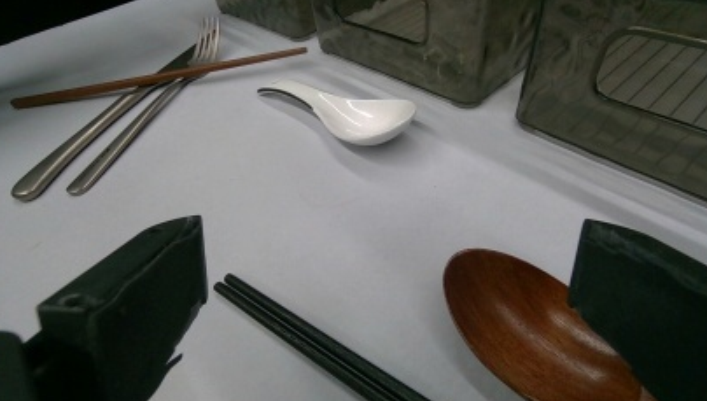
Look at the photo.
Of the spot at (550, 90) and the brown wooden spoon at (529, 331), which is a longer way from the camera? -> The spot at (550, 90).
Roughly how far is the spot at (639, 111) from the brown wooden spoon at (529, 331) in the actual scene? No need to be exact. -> 11 cm.
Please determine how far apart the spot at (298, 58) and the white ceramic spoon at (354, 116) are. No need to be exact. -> 12 cm.
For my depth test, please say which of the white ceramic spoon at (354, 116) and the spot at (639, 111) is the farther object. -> The white ceramic spoon at (354, 116).
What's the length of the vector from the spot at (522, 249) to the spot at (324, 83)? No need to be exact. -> 18 cm.
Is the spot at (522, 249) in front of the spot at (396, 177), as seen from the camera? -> Yes.
